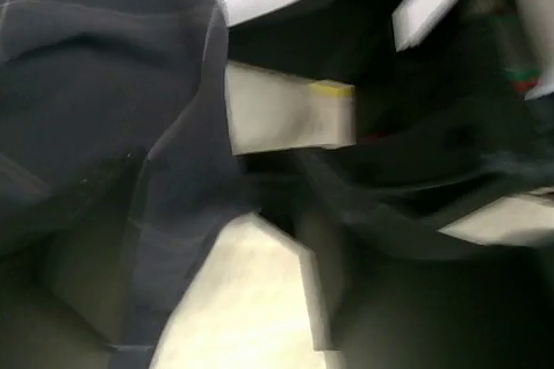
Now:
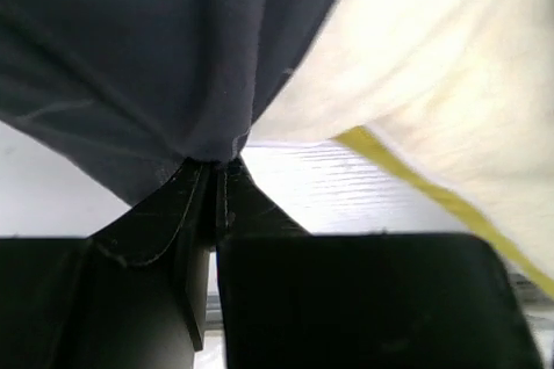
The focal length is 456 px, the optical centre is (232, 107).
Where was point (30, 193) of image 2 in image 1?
out of view
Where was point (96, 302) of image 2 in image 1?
on the gripper
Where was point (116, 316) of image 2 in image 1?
on the gripper
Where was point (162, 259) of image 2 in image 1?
on the gripper
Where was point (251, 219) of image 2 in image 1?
on the gripper
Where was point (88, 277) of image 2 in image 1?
on the gripper
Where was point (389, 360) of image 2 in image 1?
on the gripper
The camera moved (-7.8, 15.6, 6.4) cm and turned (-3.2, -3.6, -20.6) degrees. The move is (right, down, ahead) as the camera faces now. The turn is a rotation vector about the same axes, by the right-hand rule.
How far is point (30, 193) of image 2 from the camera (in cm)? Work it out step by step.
Match in image 1: out of view, so can't triangulate
Depth by eye ≈ 30.8 cm
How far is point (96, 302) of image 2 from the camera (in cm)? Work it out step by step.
Match in image 1: it moves with the camera, so can't triangulate
Depth by eye ≈ 4.2 cm
